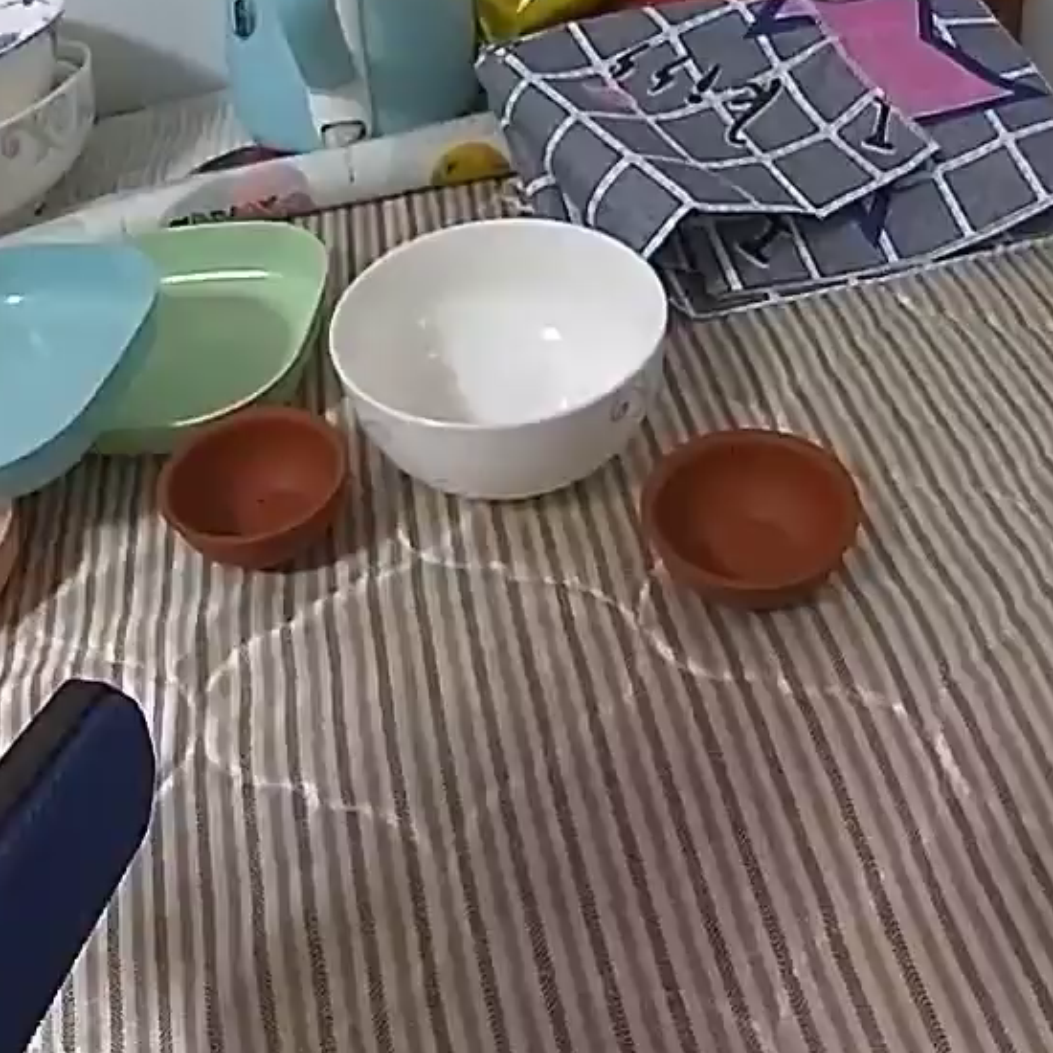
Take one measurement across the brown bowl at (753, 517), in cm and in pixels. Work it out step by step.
True size ~ 7.2 cm
Edge pixels: (644, 497), (854, 539)
Size in the image = sqrt((854 - 644)**2 + (539 - 497)**2) = 214 px
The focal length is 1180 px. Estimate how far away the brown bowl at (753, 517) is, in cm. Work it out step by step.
Distance from the camera = focal length * true size / size in the image = 1180 * 7.2 / 214 = 39.7 cm
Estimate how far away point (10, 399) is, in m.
0.43
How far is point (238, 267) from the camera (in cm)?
53.1
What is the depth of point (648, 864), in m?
0.32
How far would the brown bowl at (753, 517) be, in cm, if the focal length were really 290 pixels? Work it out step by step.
Distance from the camera = focal length * true size / size in the image = 290 * 7.2 / 214 = 9.8 cm
